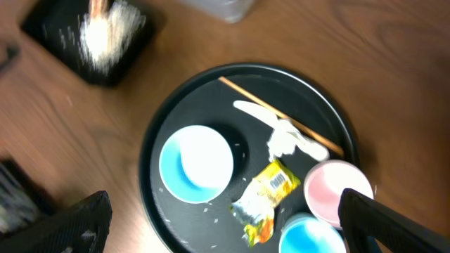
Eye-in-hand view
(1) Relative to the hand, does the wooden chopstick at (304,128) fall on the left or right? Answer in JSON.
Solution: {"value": "right"}
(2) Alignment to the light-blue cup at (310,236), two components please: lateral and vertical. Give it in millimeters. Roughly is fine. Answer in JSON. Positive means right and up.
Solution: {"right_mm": 108, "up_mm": -172}
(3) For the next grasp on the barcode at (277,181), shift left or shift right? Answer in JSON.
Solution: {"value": "right"}
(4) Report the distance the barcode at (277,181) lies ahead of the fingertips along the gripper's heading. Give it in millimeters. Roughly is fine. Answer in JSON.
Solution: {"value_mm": 213}
